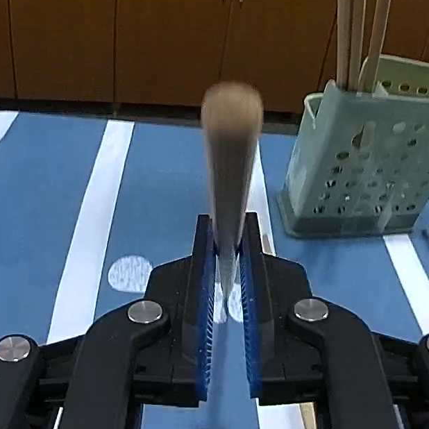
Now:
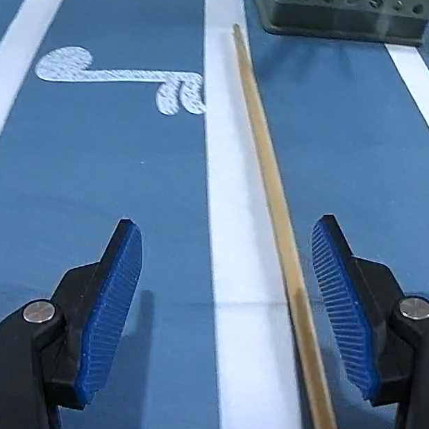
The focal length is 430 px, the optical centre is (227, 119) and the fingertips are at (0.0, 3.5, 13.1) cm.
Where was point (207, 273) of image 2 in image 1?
out of view
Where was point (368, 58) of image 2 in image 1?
[368, 254]
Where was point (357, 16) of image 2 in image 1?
[361, 220]
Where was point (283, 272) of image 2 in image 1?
out of view
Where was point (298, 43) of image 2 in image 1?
[313, 246]
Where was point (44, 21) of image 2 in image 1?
[104, 224]
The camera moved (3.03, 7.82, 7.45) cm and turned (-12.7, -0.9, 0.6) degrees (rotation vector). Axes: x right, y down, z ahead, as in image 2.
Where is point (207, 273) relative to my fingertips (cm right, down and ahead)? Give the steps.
Match in image 1: out of view, so can't triangulate
Estimated depth ≈ 16.1 cm
Right of the camera ≈ -0.8 cm
Down from the camera ≈ 6.0 cm
Offset = (right, down, depth) − fingertips = (-0.8, 6.0, 16.1) − (0.0, 3.5, 13.1) = (-0.8, 2.5, 3.0) cm
Between the fingers? no
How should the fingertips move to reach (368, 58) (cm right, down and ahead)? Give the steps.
Match in image 1: (368, 254)
Lens distortion: too large to triangulate
Estimated depth ≈ 28.4 cm
Right of the camera ≈ 9.7 cm
Down from the camera ≈ -4.2 cm
Offset = (right, down, depth) − fingertips = (9.7, -4.2, 28.4) − (0.0, 3.5, 13.1) = (9.7, -7.7, 15.3) cm
Between the fingers? no
